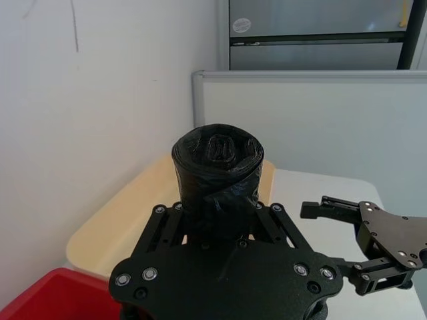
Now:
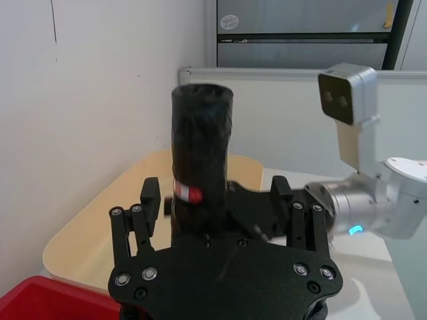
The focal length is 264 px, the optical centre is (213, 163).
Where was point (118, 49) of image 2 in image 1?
[135, 55]
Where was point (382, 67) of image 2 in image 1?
[398, 67]
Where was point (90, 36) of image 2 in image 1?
[109, 44]
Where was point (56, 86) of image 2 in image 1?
[78, 92]
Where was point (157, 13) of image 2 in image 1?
[172, 19]
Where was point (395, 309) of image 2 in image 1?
[406, 309]
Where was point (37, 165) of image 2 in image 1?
[61, 165]
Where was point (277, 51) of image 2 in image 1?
[290, 52]
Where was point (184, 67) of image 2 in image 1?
[197, 70]
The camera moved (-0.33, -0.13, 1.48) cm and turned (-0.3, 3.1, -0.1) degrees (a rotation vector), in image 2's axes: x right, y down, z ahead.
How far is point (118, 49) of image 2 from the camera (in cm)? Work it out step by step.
Same point in image 1: (135, 55)
Lens distortion: small
With the camera's turn undone = (135, 55) rotated by (0.3, -3.1, 0.1) degrees = (119, 51)
Disparity in y = 51 - 49 = 2 px, too small to triangulate
Depth ≈ 49.4 cm
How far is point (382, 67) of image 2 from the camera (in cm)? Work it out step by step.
Same point in image 1: (398, 67)
Lens distortion: small
With the camera's turn undone = (398, 67) rotated by (0.3, -3.1, 0.1) degrees = (378, 69)
Disparity in x = 378 - 382 = -4 px, too small to triangulate
Depth ≈ 83.5 cm
